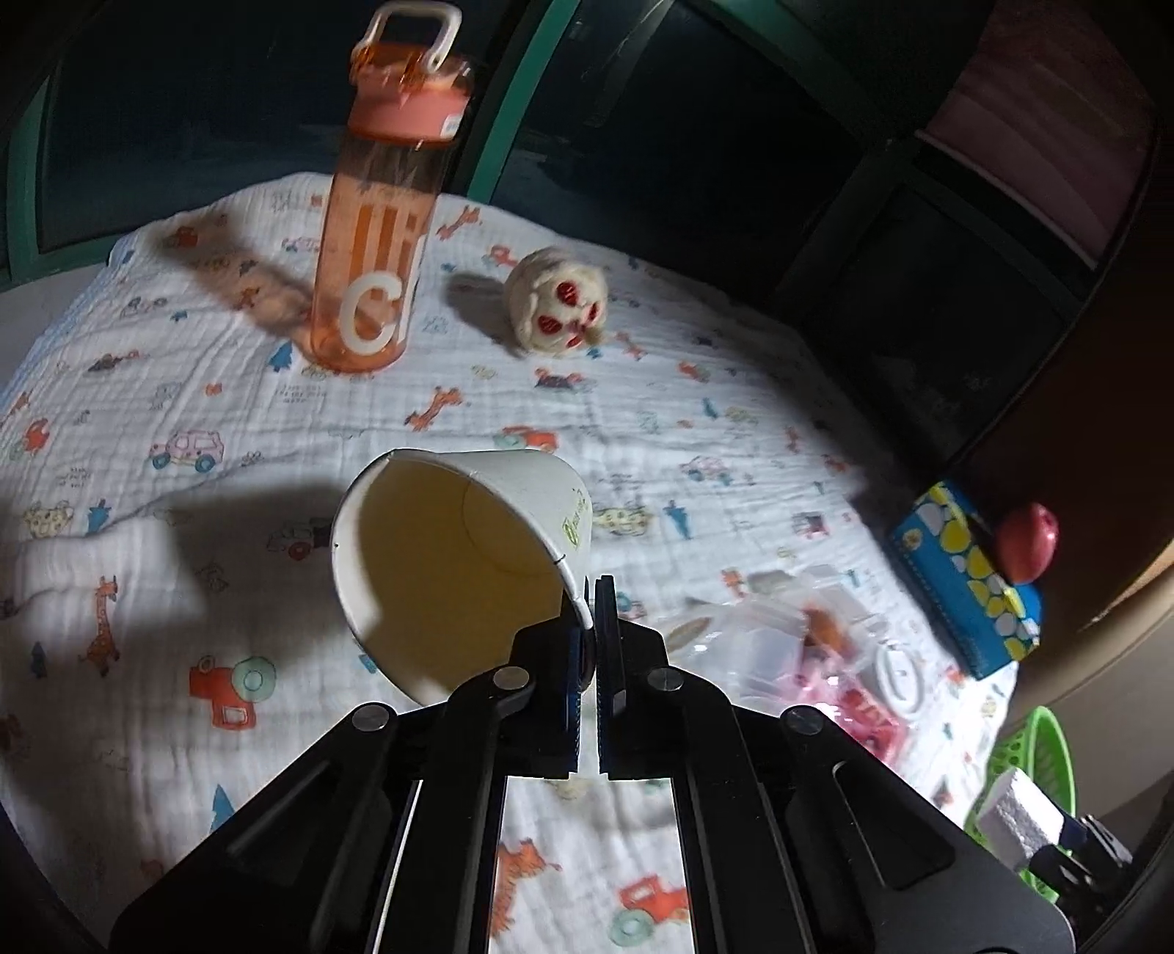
Suppose a leash fixed at the camera lets a toy go as far as the white paper cup at most. Could the toy get to the plush toy? Format: JSON
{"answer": "no"}
Picture a shutter sliding up over the image from the bottom. Which gets covered first: the plush toy or the white paper cup? Format: JSON
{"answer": "the white paper cup"}
Which of the plush toy or the white paper cup has the larger y coordinate if y increases upward in the image? Format: JSON
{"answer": "the plush toy"}
Rebuilding this photo as paper cutout layers, should the plush toy be placed in front of the white paper cup? Format: JSON
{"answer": "no"}
